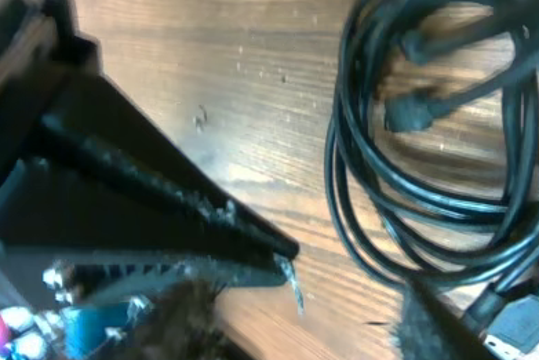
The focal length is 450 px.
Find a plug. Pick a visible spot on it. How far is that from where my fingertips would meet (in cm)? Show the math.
Where the fingertips would meet: at (312, 294), depth ≈ 9.5 cm
Plug: at (407, 113), depth ≈ 16.2 cm
Ahead = object depth - fingertip depth = 16.2 - 9.5 = 6.7 cm
Right of the fingertips ≈ 3.4 cm
Down from the fingertips ≈ -4.1 cm
Total distance = √(ahead² + right² + down²) = √(6.7² + 3.4² + (-4.1)²) = 8.6 cm
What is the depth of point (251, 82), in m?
0.256
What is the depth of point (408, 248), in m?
0.192
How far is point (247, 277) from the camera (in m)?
0.131
